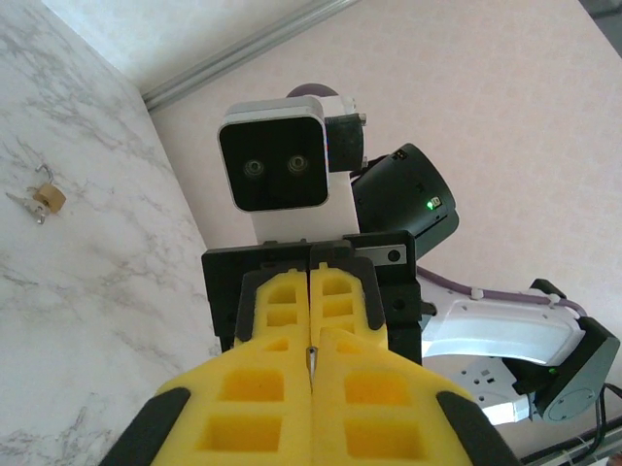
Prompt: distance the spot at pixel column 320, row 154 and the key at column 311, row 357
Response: 94 mm

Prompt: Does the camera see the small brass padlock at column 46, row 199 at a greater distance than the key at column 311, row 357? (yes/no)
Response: yes

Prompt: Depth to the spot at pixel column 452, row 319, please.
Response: 318 mm

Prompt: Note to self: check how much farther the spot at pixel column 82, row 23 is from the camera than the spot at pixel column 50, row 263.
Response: 314 mm

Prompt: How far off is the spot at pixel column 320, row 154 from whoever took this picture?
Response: 153 mm

